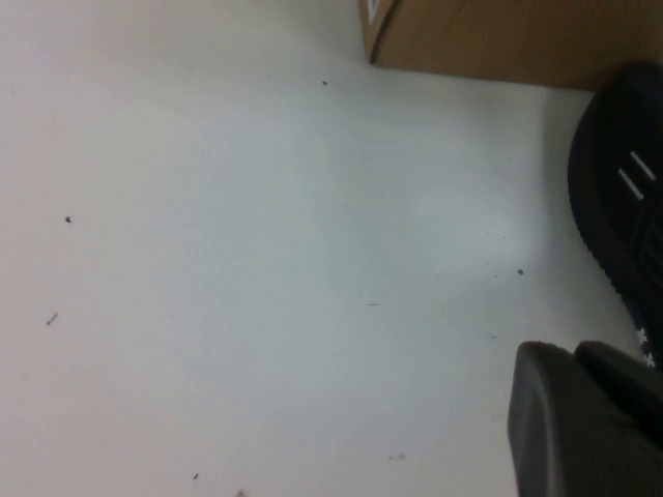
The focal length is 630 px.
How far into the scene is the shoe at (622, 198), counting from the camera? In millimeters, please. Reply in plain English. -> Along the camera's viewing axis, the shoe at (622, 198) is 346 mm out.
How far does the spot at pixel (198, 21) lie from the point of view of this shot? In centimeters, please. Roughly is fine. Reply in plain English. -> The range from the camera to the spot at pixel (198, 21) is 37 cm.
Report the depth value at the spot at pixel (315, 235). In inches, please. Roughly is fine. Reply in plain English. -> The spot at pixel (315, 235) appears at a camera distance of 13 in.
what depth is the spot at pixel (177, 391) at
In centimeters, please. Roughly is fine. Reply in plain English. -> From the viewpoint of this photo, the spot at pixel (177, 391) is 28 cm away.
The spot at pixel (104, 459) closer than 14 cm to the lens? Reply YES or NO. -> NO
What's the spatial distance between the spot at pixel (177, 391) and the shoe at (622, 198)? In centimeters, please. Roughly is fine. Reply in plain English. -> Taking depth into account, the spot at pixel (177, 391) and the shoe at (622, 198) are 25 cm apart.
